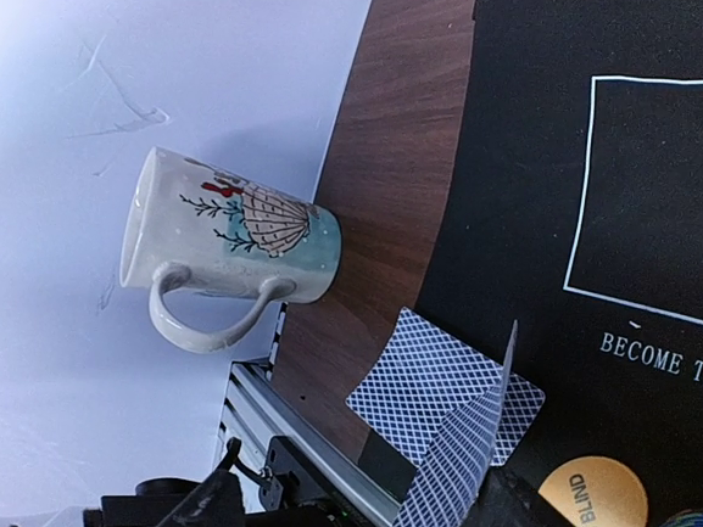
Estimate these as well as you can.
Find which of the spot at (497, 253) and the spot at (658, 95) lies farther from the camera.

the spot at (497, 253)

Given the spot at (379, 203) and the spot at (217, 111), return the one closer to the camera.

the spot at (379, 203)

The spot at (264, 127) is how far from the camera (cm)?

36.9 centimeters

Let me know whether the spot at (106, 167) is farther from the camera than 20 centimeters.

yes

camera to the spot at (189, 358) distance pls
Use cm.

37.9 centimeters

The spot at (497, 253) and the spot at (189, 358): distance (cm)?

31.5 centimeters

